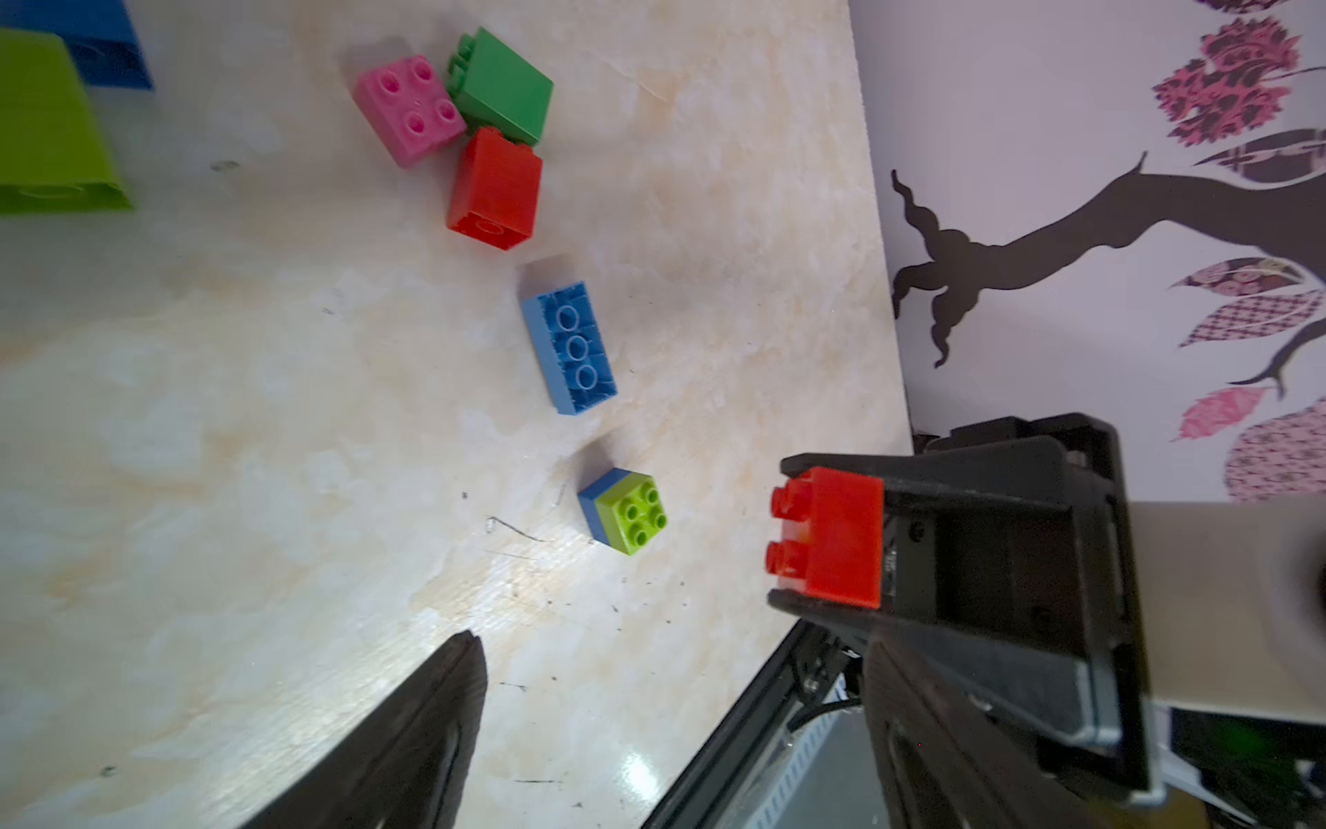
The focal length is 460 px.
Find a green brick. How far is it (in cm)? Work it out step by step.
Pixel: (499, 90)
Edge pixels: (487, 125), (511, 49)
Span in pixels = sqrt((511 - 487)^2 + (125 - 49)^2) = 80 px
Real span: about 3.6 cm
Distance = focal length * real span / span in pixels = 460 * 3.6 / 80 = 20.7 cm
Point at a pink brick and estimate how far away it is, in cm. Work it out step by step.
Pixel: (402, 99)
Edge pixels: (373, 128), (443, 84)
Span in pixels = sqrt((443 - 373)^2 + (128 - 84)^2) = 83 px
Real span: about 3.6 cm
Distance = focal length * real span / span in pixels = 460 * 3.6 / 83 = 20.0 cm
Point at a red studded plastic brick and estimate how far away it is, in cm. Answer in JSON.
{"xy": [826, 559], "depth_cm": 12.5}
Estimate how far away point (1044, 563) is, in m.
0.141
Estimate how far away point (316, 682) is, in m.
0.199
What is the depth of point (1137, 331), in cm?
49.6
